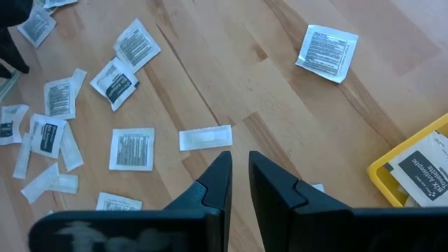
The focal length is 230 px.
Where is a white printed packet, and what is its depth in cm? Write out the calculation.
Pixel: (329, 45)
Opposite edges: (302, 44), (351, 60)
Apparent size = √((351 − 302)² + (60 − 44)²) = 52 px
True size ≈ 5.1 cm
Depth = focal length × true size ÷ apparent size = 230 × 5.1 ÷ 52 = 22.6 cm
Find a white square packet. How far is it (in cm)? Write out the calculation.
Pixel: (115, 81)
Opposite edges: (103, 95), (129, 68)
Apparent size = √((129 − 103)² + (95 − 68)²) = 37 px
True size ≈ 4.8 cm
Depth = focal length × true size ÷ apparent size = 230 × 4.8 ÷ 37 = 29.8 cm
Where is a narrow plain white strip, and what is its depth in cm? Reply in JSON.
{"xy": [44, 180], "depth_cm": 29.4}
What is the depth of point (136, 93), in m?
0.283
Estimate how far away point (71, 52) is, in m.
0.317
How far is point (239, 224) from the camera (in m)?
0.232
